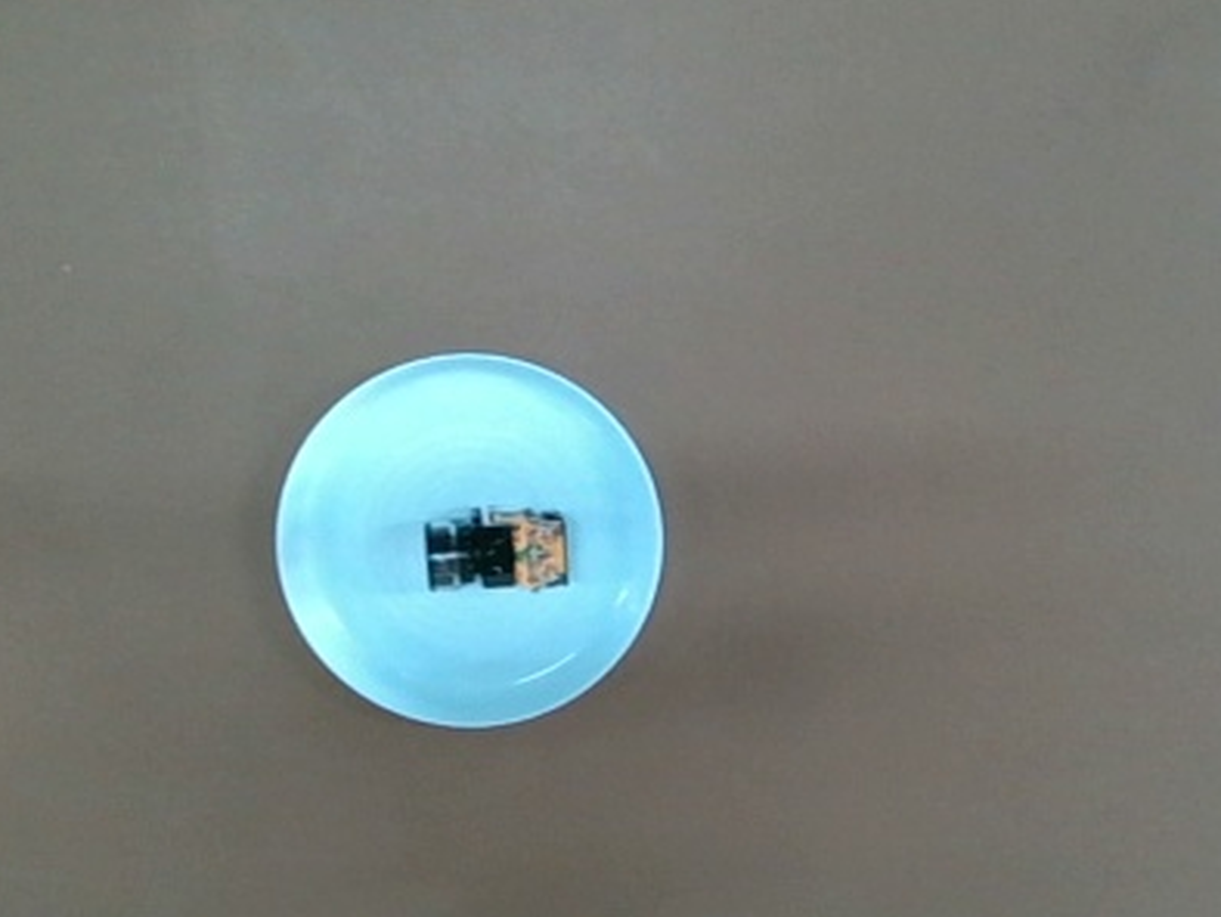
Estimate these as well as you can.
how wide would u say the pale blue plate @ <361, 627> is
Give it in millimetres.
187 mm
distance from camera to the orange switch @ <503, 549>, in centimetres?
57.6 cm
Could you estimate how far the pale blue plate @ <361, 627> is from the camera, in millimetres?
597 mm
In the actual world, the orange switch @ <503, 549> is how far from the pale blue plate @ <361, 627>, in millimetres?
85 mm
